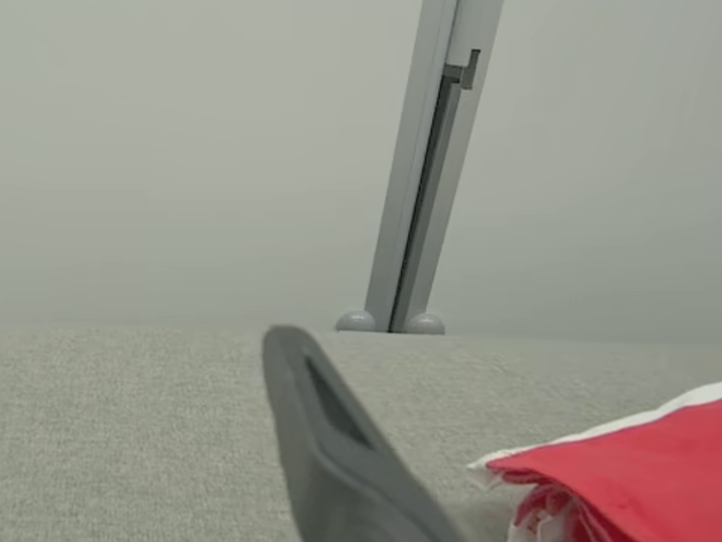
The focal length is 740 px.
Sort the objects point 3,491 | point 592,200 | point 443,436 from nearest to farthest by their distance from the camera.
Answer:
1. point 3,491
2. point 443,436
3. point 592,200

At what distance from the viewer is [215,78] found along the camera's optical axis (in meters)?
0.673

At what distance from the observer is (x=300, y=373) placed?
0.096 metres

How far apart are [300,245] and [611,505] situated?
536 millimetres

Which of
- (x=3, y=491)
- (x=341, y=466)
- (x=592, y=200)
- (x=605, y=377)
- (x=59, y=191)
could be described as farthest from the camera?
(x=592, y=200)

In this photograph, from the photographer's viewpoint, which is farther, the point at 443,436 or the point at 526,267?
the point at 526,267

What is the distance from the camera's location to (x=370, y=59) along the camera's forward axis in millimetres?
700

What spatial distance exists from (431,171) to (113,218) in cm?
31.3

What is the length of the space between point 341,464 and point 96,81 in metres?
0.642

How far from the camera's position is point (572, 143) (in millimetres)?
781

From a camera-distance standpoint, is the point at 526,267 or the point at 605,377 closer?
the point at 605,377

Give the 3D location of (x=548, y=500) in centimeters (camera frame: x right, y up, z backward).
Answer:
(6.2, -7.9, -27.8)

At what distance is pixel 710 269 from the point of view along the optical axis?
875 millimetres

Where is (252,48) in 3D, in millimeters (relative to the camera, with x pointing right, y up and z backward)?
(-95, 200, -670)

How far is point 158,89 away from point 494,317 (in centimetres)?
42.3

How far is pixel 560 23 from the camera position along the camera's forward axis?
2.391 feet

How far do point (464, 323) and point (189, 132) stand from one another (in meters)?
0.356

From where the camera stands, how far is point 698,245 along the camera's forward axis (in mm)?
859

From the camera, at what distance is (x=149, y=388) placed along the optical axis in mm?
371

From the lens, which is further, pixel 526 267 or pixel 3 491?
pixel 526 267

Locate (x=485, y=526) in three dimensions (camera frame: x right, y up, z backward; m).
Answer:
(0.047, -0.100, -0.312)

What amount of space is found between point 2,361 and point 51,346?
34mm

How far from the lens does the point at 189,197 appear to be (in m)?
0.712
